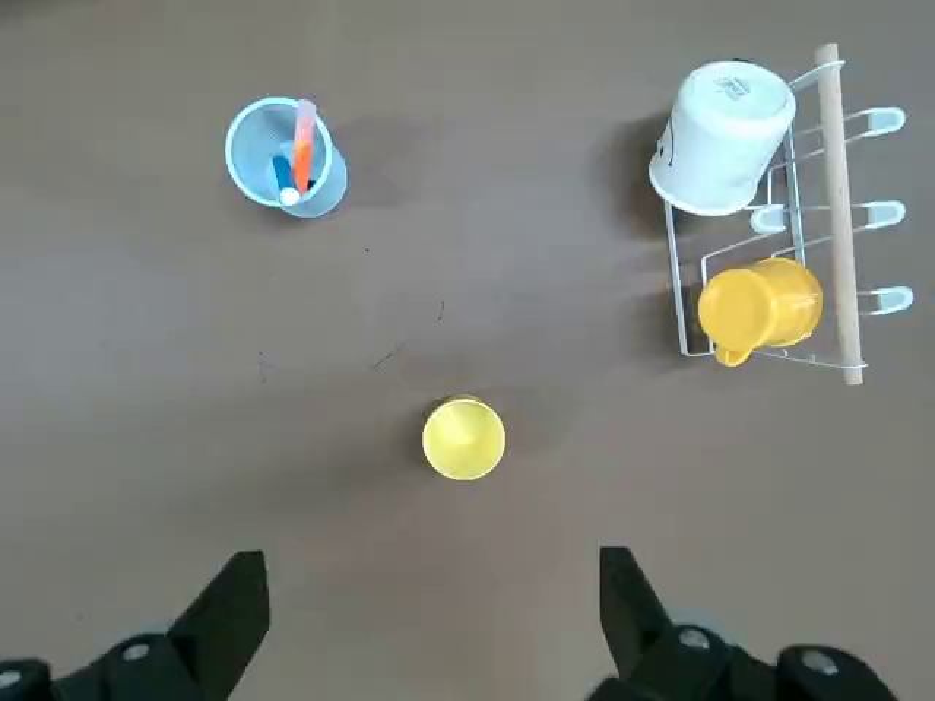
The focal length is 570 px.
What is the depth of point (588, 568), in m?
0.618
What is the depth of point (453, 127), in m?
0.563
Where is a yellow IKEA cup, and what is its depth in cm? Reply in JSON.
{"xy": [757, 305], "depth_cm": 43.1}
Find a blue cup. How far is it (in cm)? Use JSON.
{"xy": [260, 132], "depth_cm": 49.7}
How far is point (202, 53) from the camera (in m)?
0.552
